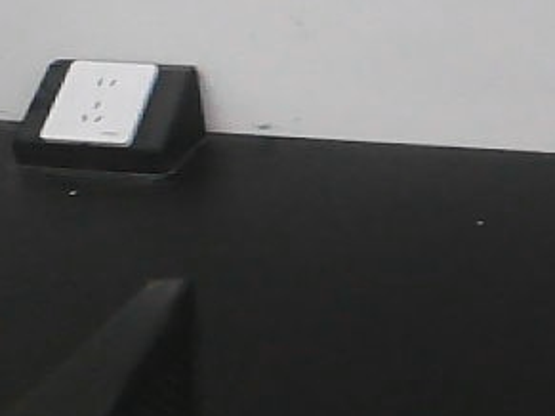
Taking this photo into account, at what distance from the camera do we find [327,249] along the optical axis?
706 millimetres

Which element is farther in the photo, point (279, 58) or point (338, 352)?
point (279, 58)

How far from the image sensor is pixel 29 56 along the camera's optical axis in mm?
935

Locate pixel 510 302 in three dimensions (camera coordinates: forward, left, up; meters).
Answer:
(0.627, -0.155, -0.063)

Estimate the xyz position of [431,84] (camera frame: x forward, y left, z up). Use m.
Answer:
(0.813, -0.135, 0.107)

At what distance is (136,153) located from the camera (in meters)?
0.832

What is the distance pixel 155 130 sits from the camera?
83.9 centimetres

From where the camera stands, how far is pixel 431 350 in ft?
1.952

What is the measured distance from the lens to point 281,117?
0.879 metres

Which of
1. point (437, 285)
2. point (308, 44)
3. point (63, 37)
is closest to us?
point (437, 285)

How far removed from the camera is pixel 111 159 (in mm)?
842

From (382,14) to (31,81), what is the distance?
0.366 meters

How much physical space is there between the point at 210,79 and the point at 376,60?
162 millimetres

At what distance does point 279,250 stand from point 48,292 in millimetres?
163

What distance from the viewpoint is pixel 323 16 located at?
0.812 metres

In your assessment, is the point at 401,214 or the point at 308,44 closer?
the point at 401,214

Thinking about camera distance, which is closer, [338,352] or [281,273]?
[338,352]

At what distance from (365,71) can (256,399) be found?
353mm

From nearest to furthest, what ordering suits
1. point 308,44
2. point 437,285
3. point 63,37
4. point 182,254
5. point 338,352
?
point 338,352
point 437,285
point 182,254
point 308,44
point 63,37

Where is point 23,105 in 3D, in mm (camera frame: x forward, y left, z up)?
(969, 250, 103)

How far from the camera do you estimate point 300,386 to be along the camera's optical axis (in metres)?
0.581

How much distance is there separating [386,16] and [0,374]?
40.8 cm

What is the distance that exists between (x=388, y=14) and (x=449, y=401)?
364mm
